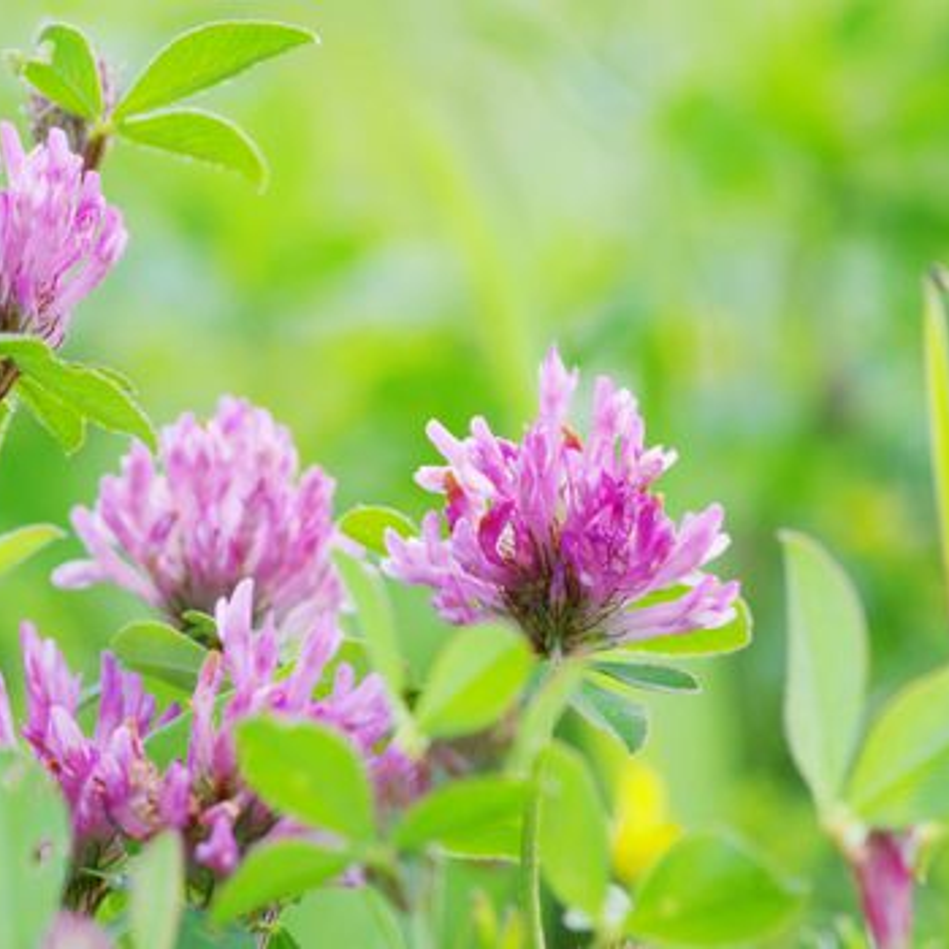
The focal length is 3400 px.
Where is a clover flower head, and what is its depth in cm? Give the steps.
Position in the image: (565, 530)
Edges: (416, 478), (736, 584)
Apparent span = √((736 - 416)² + (584 - 478)²) = 337 px
True span ≈ 3.0 cm
Distance from the camera = focal length × true span / apparent span = 3400 × 3.0 / 337 = 30.3 cm
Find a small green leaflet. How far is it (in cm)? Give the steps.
Position in the image: (207, 61)
Edges: (112, 112), (307, 31)
Apparent span = √((307 - 112)² + (112 - 31)²) = 211 px
True span ≈ 2.0 cm
Distance from the camera = focal length × true span / apparent span = 3400 × 2.0 / 211 = 32.2 cm
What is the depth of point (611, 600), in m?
0.30
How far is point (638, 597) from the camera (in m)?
0.30
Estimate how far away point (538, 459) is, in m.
0.30
